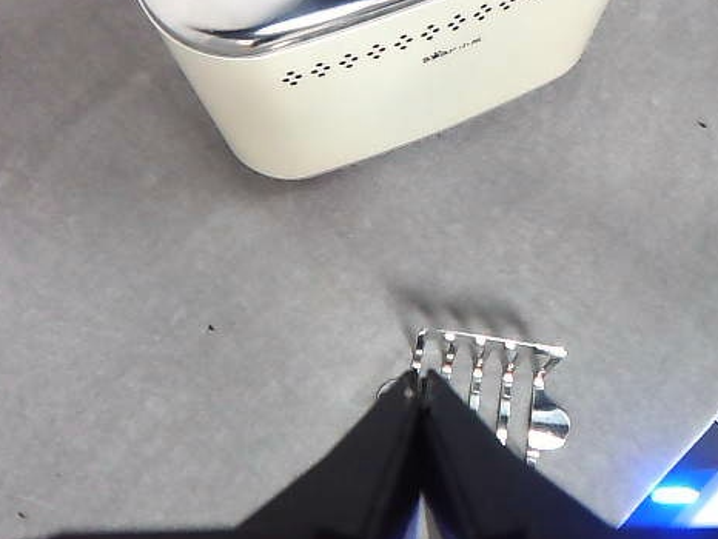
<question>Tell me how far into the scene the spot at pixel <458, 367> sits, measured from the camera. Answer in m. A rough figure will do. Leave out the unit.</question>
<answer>0.43</answer>
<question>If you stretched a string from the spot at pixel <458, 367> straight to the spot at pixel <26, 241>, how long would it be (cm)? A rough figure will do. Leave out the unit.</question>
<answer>28</answer>
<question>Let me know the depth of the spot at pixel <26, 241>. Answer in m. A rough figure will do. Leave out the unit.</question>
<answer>0.46</answer>
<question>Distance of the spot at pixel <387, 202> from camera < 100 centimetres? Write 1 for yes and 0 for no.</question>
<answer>1</answer>
